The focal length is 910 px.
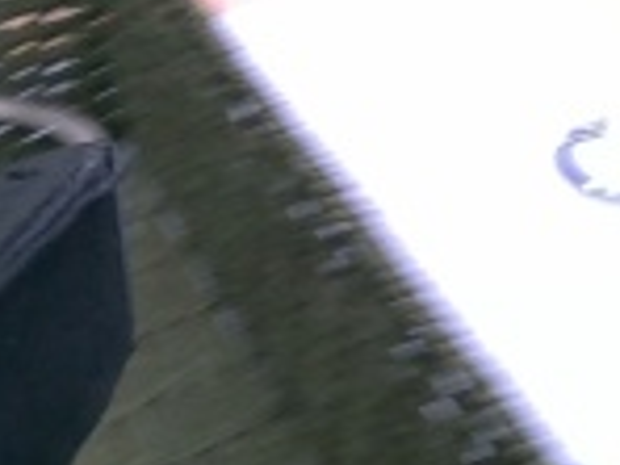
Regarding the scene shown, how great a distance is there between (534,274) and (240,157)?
151 millimetres

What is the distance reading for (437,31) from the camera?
18.84 inches

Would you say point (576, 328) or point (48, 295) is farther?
point (576, 328)

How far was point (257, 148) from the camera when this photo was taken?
9.92 inches

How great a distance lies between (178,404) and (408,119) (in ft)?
0.596

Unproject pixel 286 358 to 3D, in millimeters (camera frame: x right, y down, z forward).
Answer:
(-6, 38, 288)

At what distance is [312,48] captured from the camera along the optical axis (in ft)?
1.512

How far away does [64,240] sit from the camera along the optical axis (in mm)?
85

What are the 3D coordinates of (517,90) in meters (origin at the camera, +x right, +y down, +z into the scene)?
(0.104, -0.071, 0.445)

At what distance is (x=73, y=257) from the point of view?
0.285ft

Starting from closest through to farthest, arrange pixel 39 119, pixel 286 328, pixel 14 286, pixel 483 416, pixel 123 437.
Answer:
1. pixel 14 286
2. pixel 483 416
3. pixel 286 328
4. pixel 123 437
5. pixel 39 119

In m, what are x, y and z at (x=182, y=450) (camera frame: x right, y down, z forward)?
(-0.039, 0.067, 0.299)

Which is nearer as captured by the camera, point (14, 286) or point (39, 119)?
point (14, 286)

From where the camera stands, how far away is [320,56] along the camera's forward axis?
0.458 metres

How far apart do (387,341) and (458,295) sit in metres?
0.143

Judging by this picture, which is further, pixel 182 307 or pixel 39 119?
pixel 39 119

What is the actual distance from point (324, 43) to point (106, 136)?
0.132 metres

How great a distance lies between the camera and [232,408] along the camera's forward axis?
0.309 meters

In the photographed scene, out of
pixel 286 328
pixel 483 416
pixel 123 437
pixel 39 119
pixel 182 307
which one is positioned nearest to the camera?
pixel 483 416

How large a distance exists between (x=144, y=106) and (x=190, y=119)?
0.055m

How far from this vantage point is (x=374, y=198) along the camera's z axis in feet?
1.272

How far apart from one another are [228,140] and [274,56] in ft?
0.639

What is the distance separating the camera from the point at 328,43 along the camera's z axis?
0.466m
